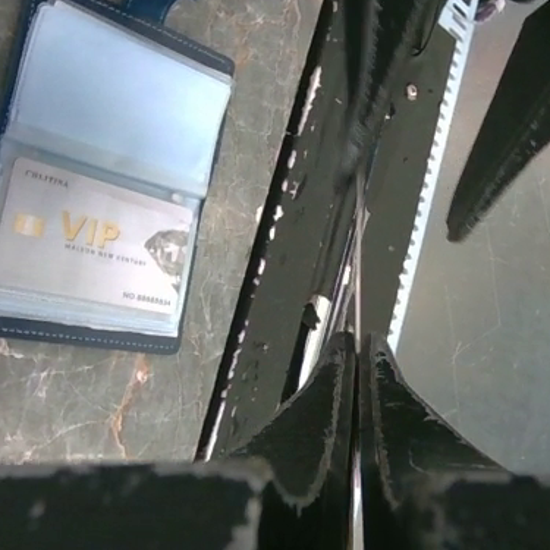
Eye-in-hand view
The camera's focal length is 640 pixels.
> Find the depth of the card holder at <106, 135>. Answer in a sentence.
It's about 28.9 centimetres away.
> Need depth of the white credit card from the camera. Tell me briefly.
Estimated at 28.6 centimetres.
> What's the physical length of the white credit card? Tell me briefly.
Probably 8.5 centimetres.
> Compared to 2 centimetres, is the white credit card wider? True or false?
True
